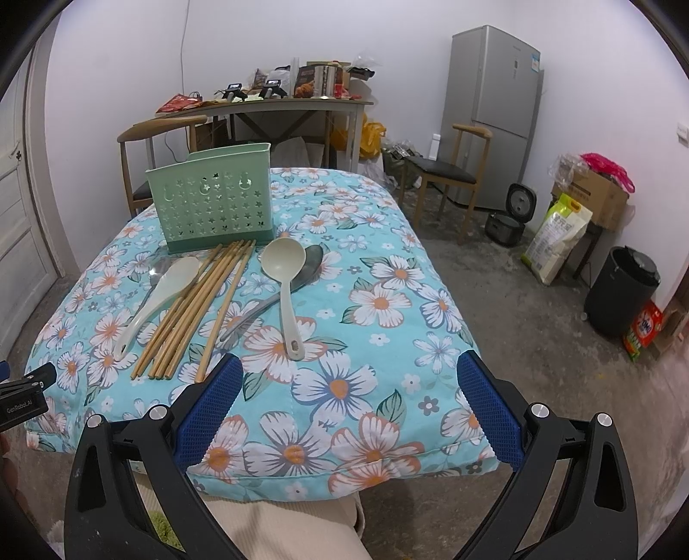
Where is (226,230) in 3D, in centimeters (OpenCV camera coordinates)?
(-18.3, -7.8, 35.2)

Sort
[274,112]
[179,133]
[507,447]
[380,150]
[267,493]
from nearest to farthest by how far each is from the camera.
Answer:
[507,447] < [267,493] < [179,133] < [274,112] < [380,150]

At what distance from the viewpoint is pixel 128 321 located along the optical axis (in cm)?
22.6

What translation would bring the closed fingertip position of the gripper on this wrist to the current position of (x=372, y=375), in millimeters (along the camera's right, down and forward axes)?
(16, 41, 83)

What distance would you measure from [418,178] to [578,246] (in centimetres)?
143.1

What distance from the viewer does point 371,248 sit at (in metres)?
0.363

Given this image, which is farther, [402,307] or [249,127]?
[249,127]

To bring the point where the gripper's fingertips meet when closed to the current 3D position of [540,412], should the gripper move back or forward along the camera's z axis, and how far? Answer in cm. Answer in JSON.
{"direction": "back", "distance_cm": 6.9}

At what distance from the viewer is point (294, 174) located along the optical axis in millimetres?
588

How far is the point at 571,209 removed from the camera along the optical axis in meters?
1.077

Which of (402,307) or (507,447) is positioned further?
(402,307)

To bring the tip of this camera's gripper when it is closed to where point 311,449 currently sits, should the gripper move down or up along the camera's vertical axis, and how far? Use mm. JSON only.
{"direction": "down", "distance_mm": 85}

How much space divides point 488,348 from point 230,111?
1.445 m

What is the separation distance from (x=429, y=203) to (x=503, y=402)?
81.89 inches

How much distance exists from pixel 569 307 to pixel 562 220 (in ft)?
1.596

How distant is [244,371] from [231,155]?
0.262 m

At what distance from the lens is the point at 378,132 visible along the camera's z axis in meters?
1.820

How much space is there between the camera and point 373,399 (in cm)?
19.8

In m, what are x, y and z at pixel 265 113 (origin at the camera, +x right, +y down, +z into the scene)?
(-0.679, -1.329, 1.675)

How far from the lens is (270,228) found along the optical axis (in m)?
0.369

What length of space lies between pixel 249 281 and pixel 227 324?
7.0 centimetres

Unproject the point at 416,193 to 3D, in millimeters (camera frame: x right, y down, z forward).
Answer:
(544, -764, 2117)

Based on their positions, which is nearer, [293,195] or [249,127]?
[293,195]

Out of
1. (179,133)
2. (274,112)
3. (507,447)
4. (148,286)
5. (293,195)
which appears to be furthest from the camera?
(274,112)

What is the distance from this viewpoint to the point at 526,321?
1.005 m

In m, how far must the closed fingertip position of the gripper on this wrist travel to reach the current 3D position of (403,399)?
0.101

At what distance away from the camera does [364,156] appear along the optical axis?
1.847 metres
